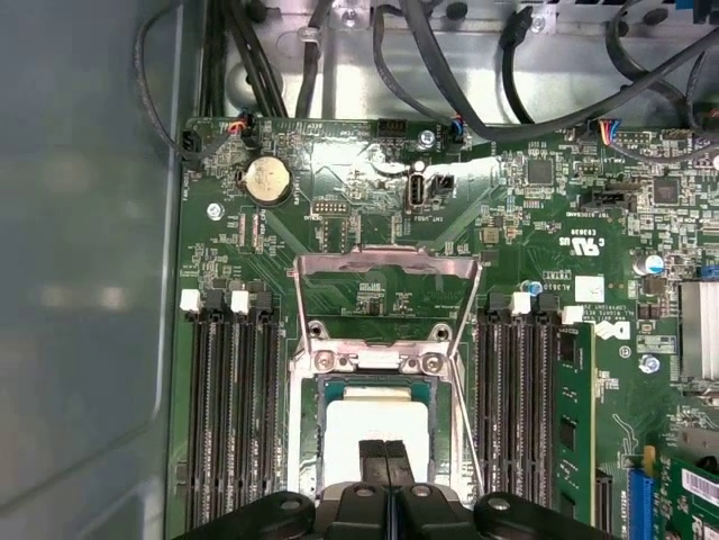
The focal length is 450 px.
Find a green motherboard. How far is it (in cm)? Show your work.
Location: (508, 286)
Edge pixels: (176, 327), (685, 329)
Apparent size = √((685 − 176)² + (329 − 327)²) = 509 px
True size ≈ 22.6 cm
Distance = focal length × true size ÷ apparent size = 450 × 22.6 ÷ 509 = 20.0 cm
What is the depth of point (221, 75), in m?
0.220
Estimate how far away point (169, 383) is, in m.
0.193
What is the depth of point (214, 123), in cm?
20.3
